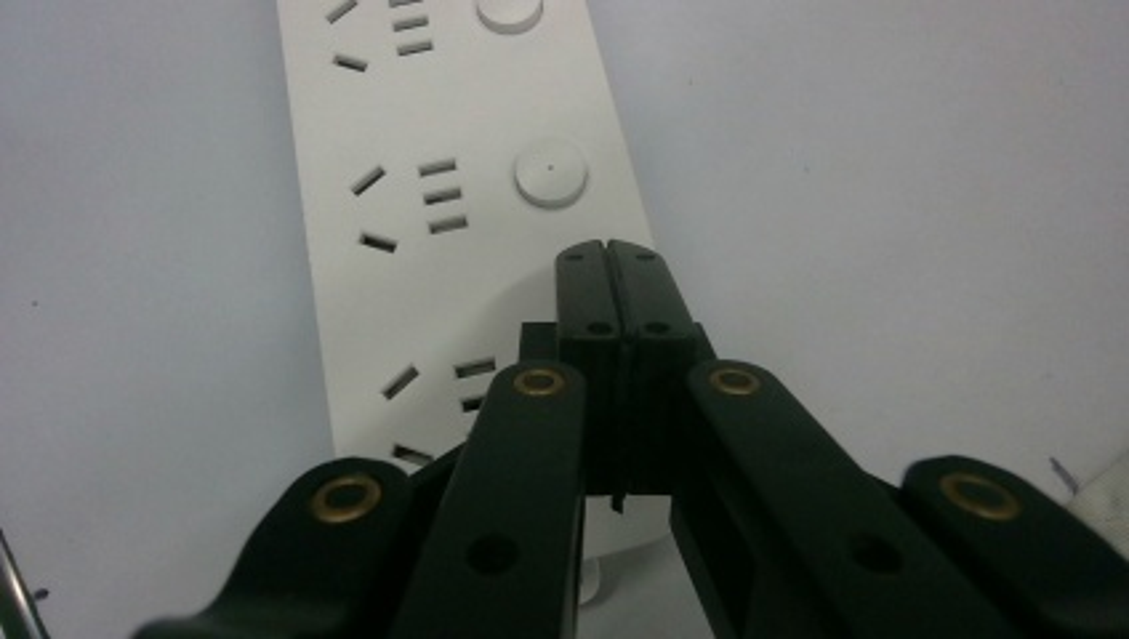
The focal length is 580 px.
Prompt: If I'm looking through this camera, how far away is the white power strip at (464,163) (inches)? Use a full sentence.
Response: The white power strip at (464,163) has a depth from the camera of 5 inches.

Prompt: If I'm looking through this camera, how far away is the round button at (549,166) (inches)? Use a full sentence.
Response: The round button at (549,166) has a depth from the camera of 5 inches.

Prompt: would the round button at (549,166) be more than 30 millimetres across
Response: no

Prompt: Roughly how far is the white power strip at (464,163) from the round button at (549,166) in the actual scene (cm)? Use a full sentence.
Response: The 3D distance between the white power strip at (464,163) and the round button at (549,166) comes to 2 centimetres.

